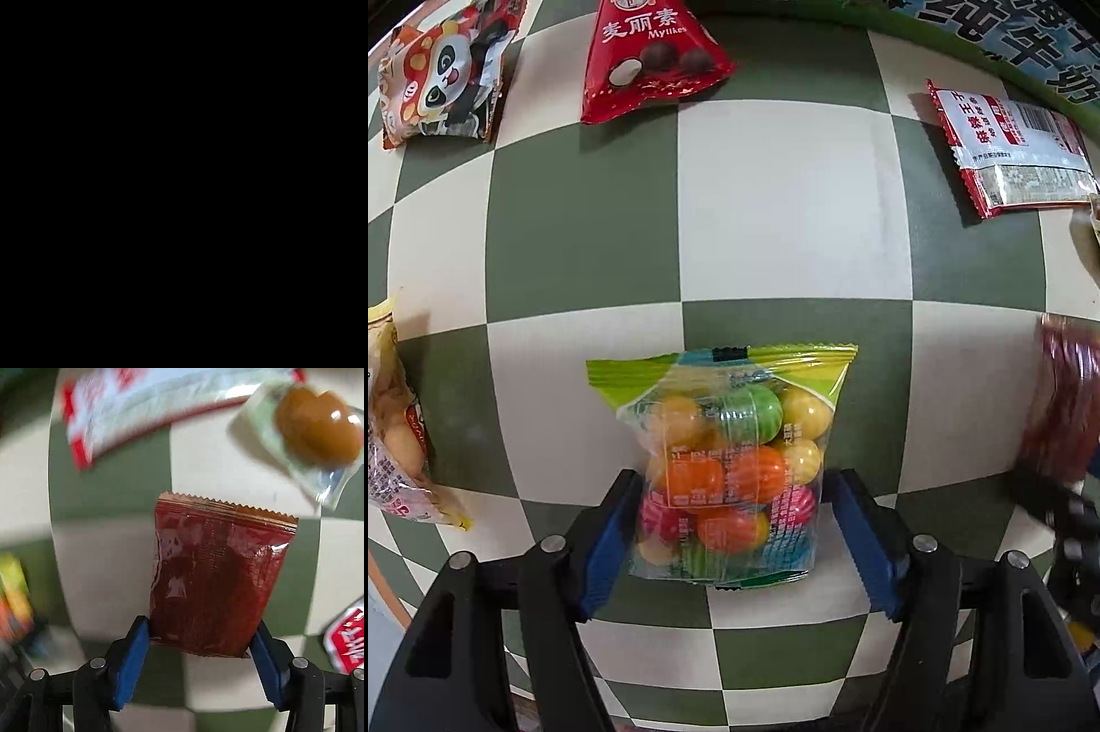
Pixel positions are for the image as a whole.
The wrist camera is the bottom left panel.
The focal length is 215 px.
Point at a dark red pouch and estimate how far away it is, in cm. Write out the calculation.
Location: (213, 579)
Edges: (155, 567), (272, 590)
Span in pixels = √((272 − 155)² + (590 − 567)²) = 119 px
Actual span ≈ 5.8 cm
Distance from the camera = focal length × actual span ÷ span in pixels = 215 × 5.8 ÷ 119 = 10.5 cm
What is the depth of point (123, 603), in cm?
14.6
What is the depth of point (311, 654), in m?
0.153
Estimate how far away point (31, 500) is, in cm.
12.4
